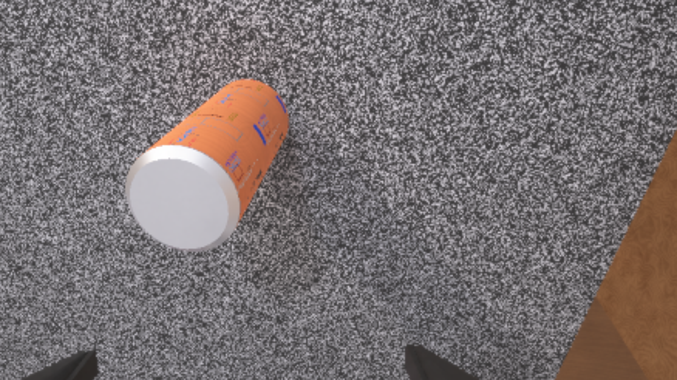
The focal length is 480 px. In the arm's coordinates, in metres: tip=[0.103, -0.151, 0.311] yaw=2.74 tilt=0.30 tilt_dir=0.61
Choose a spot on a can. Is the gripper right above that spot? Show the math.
Can: pixel (207, 167)
Going straight down, the gripper lands at: (338, 92)
Offset right in the image ≈ -0.044 m
Offset up in the image ≈ 0.000 m
Image right, in the arm's axes = (cos(yaw), sin(yaw)) = (cos(2.74), sin(2.74)) = (-0.920, 0.391)
Image up, in the arm's axes = (-sin(yaw), cos(yaw)) = (-0.391, -0.920)
Move = offset right × image right + offset up × image up = -0.044 × (-0.920, 0.391) + 0.000 × (-0.391, -0.920) = (0.040, -0.017) m
New position = tip + move = (0.103, -0.151) + (0.040, -0.017) = (0.143, -0.168) m
Distance to move = √(0.040² + (-0.017)²) = 0.043 m
Lined up (within 0.02 m)? 0.043 ≥ 0.02, so no
